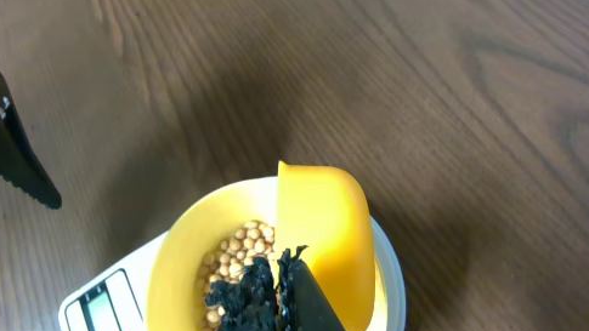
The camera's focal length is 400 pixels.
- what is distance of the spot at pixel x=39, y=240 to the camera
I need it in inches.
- About 12.4 inches
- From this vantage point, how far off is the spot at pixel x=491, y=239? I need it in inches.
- About 10.5 inches
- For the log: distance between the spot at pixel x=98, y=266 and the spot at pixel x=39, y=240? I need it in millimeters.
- About 65 millimeters
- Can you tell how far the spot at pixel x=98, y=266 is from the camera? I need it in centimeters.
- About 29.8 centimeters
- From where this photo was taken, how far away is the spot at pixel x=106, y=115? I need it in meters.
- About 0.355 meters
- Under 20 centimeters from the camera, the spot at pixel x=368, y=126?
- Nope
